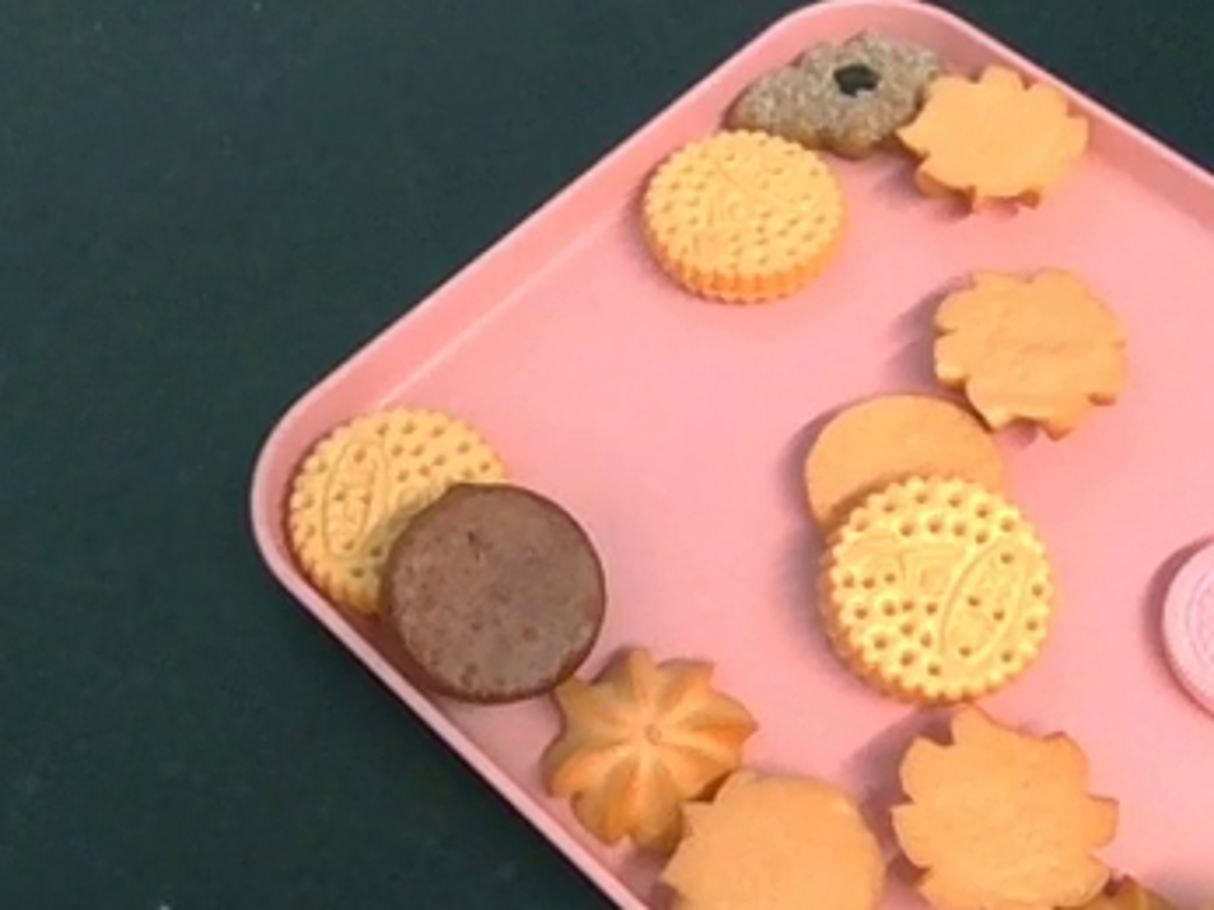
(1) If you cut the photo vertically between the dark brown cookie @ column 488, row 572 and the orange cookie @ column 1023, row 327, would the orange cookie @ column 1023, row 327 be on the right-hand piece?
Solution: Yes
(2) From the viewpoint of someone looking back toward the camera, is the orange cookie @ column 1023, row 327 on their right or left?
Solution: Left
